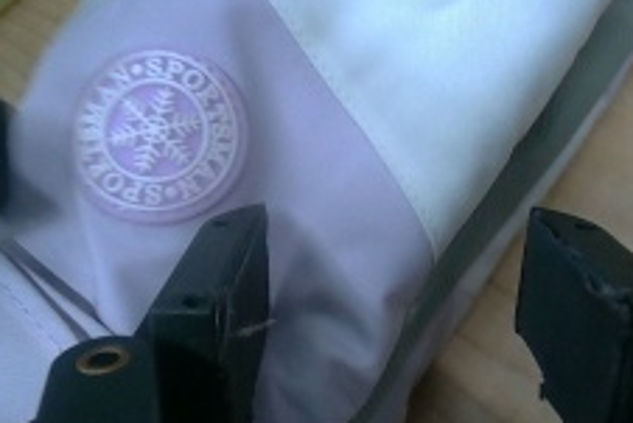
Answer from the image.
Would swinging the camera right bring the round lilac snowflake badge closer to the middle of the image?
No.
To carry the round lilac snowflake badge over to the glove, should the arm head toward the right side of the frame?
Yes.
